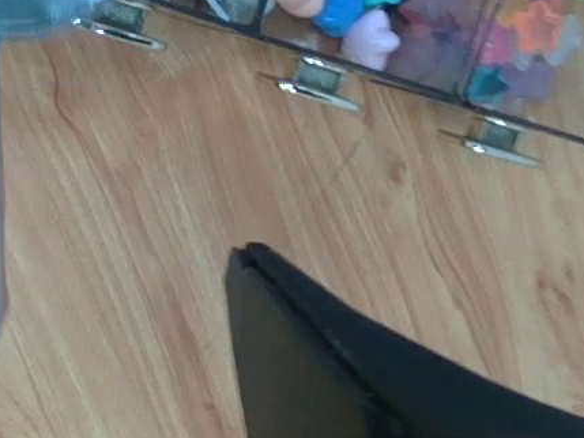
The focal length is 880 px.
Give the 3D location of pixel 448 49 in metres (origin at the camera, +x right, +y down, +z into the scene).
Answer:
(0.057, -0.065, 0.354)

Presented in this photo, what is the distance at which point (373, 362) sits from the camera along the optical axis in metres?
0.095

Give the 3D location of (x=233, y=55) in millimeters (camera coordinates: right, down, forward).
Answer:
(-24, -65, 351)

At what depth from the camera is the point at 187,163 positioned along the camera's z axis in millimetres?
355

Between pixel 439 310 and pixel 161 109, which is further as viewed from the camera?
pixel 439 310

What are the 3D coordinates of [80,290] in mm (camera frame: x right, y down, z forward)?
(-85, 29, 351)

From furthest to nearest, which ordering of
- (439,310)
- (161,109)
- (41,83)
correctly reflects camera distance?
(439,310)
(161,109)
(41,83)

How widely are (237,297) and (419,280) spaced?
0.285 metres

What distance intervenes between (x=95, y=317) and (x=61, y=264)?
0.028 m

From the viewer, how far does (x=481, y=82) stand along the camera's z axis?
38.7 cm

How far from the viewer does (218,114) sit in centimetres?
35.5

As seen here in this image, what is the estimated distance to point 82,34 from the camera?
0.322m

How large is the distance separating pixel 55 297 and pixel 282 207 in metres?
0.102

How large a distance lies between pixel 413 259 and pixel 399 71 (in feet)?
0.302

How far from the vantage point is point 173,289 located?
36.8 cm

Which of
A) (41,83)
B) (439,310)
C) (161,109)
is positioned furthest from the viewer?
(439,310)

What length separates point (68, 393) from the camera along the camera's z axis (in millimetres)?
361

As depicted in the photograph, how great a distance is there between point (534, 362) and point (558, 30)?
159mm

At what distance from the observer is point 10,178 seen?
325 mm

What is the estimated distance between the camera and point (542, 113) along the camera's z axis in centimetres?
40.7

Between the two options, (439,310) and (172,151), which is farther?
(439,310)

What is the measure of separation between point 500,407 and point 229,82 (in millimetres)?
281
